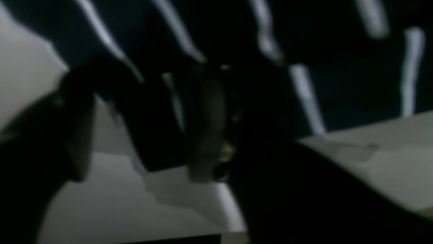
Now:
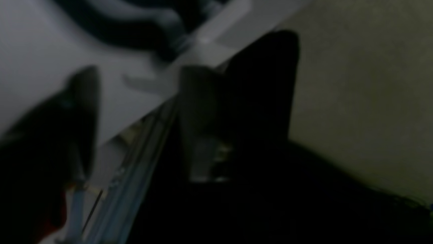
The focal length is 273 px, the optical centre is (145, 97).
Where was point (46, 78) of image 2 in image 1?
[71, 201]
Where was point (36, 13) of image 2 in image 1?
[103, 174]
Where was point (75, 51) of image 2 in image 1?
[124, 199]
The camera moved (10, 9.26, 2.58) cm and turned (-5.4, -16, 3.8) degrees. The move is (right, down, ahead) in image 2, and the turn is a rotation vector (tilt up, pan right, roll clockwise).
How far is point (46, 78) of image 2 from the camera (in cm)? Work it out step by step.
In image 1: (71, 201)
Lens distortion: small
Corrected for the turn = (71, 201) rotated by (5.4, 16, -3.8) degrees = (156, 172)
Parallax in x = 156 - 46 = 110 px
Pixels from centre = 156 - 145 = 11 px
Depth = (focal length * move right - pixels from centre * move ahead) / parallax = (273 * 10 - 11 * 2.58) / 110 = (2730 - 28.38) / 110 = 2701.62 / 110 = 24.6 cm
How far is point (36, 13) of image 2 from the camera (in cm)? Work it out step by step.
In image 1: (103, 174)
Lens distortion: small
Corrected for the turn = (103, 174) rotated by (5.4, 16, -3.8) degrees = (184, 147)
Parallax in x = 184 - 36 = 148 px
Pixels from centre = 184 - 145 = 39 px
Depth = (focal length * move right - pixels from centre * move ahead) / parallax = (273 * 10 - 39 * 2.58) / 148 = (2730 - 100.62) / 148 = 2629.38 / 148 = 17.8 cm
